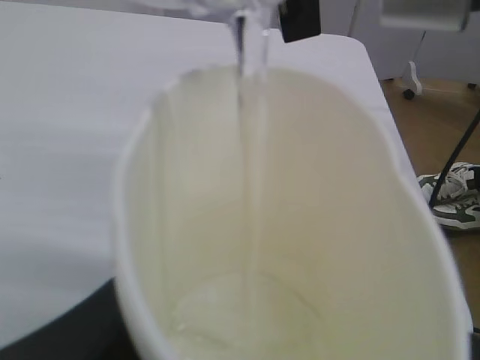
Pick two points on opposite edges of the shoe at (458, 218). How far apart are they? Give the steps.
Real size ~ 8.1 cm
Endpoints: (455, 201), (460, 229)
Size in the image = sqrt((460 - 455)**2 + (229 - 201)**2) = 28 px
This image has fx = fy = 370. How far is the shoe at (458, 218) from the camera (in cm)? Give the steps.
Depth = focal length * real size / size in the image = 370 * 8.1 / 28 = 107.0 cm
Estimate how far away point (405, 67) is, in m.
1.68
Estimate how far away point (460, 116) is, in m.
1.58
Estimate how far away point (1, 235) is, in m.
0.21
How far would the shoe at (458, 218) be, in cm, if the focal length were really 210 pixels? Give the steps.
Depth = focal length * real size / size in the image = 210 * 8.1 / 28 = 60.8 cm
